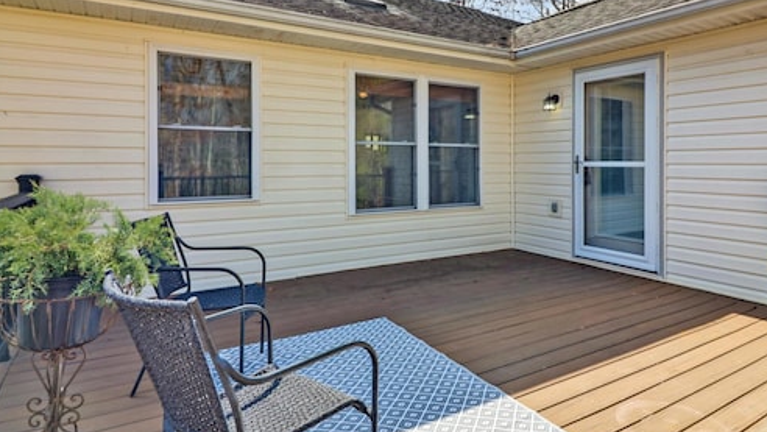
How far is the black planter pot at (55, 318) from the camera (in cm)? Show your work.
Edges: (14, 320), (105, 320)
True span ≈ 34.4 cm
Span in pixels = 105 − 14 = 91 px
Focal length ≈ 470 px
Distance = focal length × true span ÷ span in pixels = 470 × 34.4 ÷ 91 = 177.7 cm
